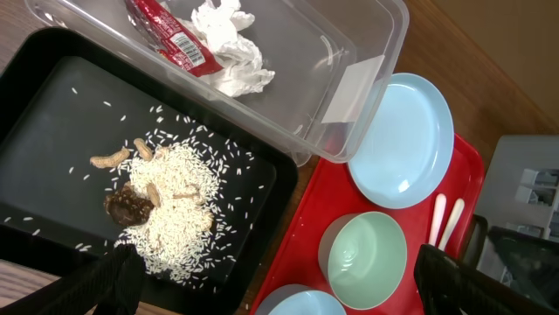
In the plane at right angles to the fingers, the tool must move to align with the red-and-white wrapper by 93 mm left and 55 mm up.
Taken left-right from the claw, the red tray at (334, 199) is located 73 mm right.
The forward distance from the fingertips along the gripper's pointing direction to the red-and-white wrapper is 195 mm.
Along the gripper's pointing direction, the red tray lies ahead of the fingertips by 244 mm.
